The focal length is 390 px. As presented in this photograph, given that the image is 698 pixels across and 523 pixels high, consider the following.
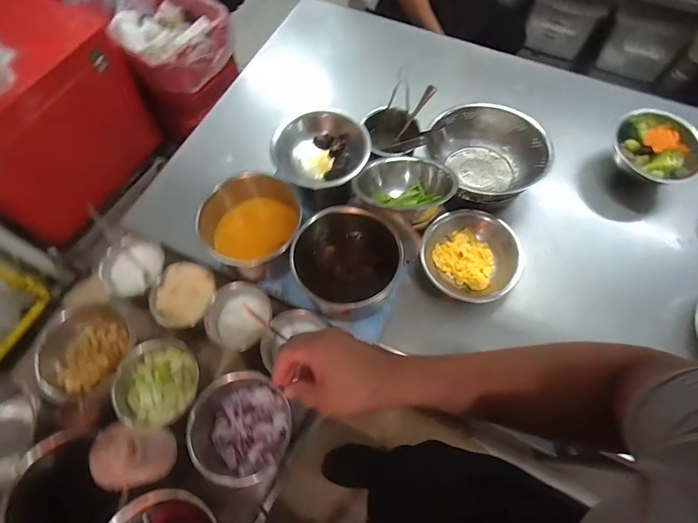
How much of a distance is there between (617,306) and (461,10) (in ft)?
4.165

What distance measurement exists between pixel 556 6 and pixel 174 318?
81.60 inches

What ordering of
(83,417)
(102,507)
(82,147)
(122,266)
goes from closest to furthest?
1. (83,417)
2. (102,507)
3. (122,266)
4. (82,147)

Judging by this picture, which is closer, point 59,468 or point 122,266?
point 59,468

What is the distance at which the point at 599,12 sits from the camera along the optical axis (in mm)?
1714

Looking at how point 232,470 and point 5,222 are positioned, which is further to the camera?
point 5,222

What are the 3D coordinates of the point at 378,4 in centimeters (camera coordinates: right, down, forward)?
(11.2, -98.4, 149.3)

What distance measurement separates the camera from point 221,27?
4.525 feet

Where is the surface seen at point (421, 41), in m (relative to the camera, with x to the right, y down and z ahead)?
(0.185, -0.566, 1.004)

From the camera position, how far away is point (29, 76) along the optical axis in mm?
1159

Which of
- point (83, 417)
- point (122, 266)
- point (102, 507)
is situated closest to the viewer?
point (83, 417)

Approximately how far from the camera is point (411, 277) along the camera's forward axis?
2.370ft

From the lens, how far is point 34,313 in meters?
1.461

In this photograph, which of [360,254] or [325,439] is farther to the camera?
[325,439]

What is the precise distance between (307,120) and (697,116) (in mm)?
862

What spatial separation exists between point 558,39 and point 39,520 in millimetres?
2448

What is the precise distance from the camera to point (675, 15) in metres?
1.575

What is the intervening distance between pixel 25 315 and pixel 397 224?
155.8 centimetres

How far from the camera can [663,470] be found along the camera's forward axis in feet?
0.586

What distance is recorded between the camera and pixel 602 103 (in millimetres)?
874

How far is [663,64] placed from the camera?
5.749 ft

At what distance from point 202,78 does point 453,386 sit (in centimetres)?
147.6

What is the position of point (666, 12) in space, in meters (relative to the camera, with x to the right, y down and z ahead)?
(1.303, -1.025, 1.606)
